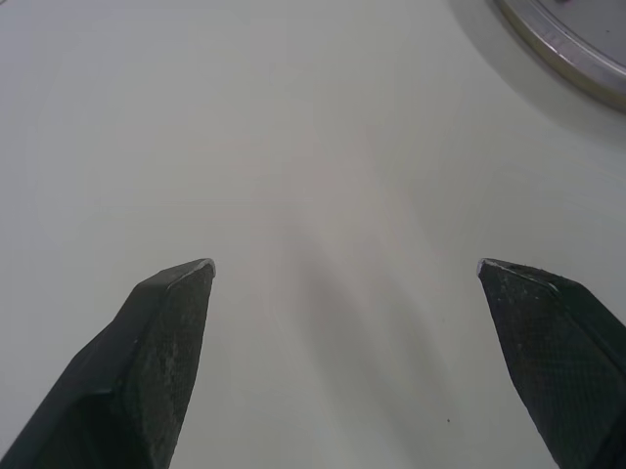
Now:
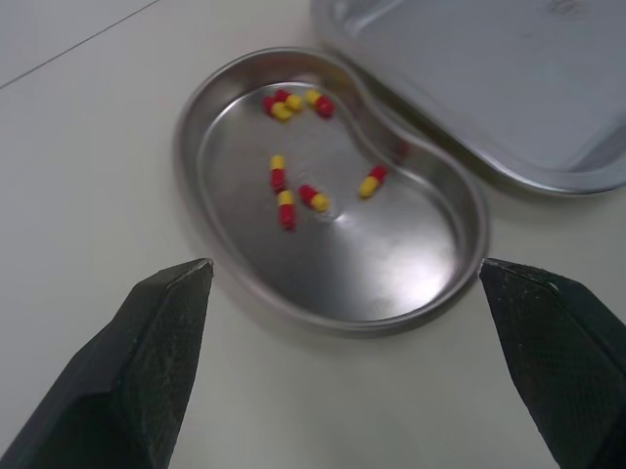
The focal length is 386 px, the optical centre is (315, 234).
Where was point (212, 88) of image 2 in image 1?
out of view
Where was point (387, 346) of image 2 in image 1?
out of view
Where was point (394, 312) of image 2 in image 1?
out of view
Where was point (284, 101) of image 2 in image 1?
out of view
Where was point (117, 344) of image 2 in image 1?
on the gripper
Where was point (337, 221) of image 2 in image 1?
out of view
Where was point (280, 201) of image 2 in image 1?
out of view
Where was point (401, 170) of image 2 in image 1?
out of view
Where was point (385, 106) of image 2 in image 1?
out of view
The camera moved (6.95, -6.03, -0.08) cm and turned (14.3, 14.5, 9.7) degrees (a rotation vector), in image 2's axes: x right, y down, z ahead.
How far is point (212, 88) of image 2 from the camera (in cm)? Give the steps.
Same point in image 1: out of view, so can't triangulate
Depth: about 22.4 cm
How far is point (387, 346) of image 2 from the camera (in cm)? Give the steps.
Same point in image 1: out of view, so can't triangulate
Depth: about 16.8 cm
